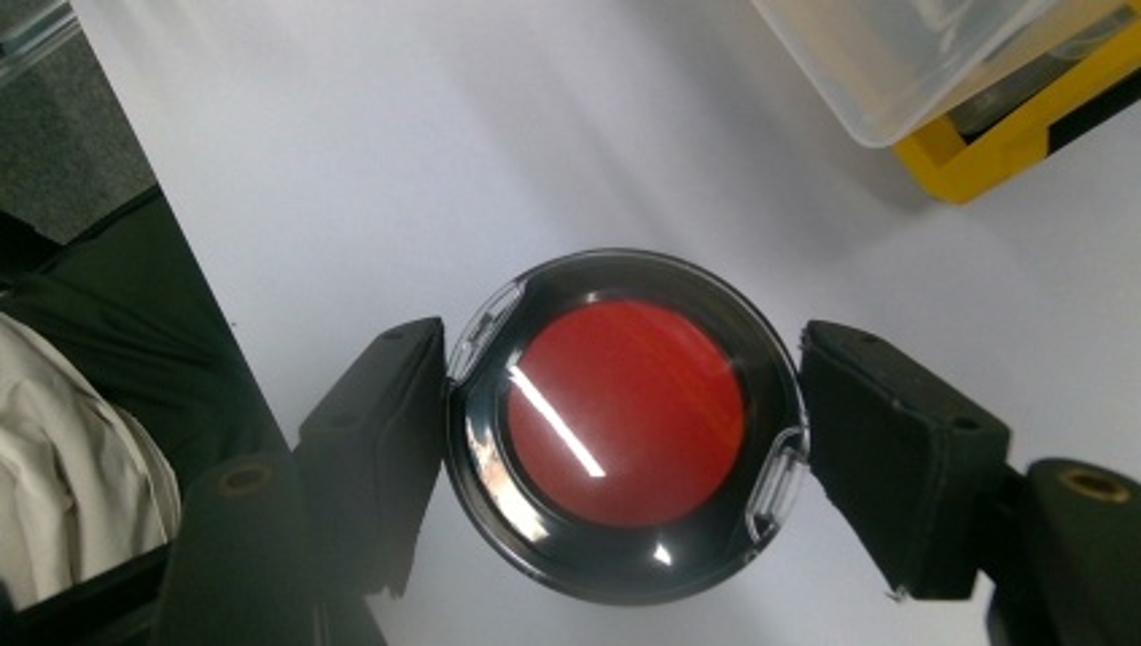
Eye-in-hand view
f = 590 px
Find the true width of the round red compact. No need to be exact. about 6 cm
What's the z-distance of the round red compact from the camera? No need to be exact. about 9 cm
